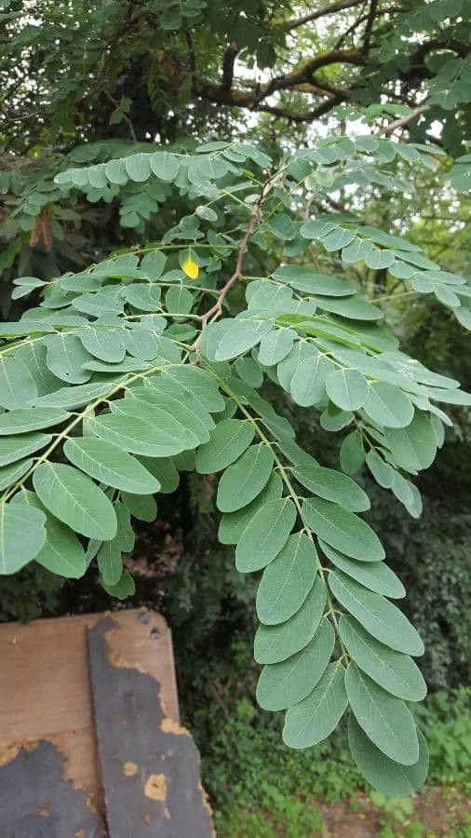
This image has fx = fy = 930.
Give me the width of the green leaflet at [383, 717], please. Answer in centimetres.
1.9cm or so.

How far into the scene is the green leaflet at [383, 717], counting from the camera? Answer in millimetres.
I'd estimate 374mm.

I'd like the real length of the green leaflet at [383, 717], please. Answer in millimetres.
It measures roughly 47mm.

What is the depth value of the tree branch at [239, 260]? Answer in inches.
Looks like 21.8in.

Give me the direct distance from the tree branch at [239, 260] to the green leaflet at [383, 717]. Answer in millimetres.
That's roughly 286mm.

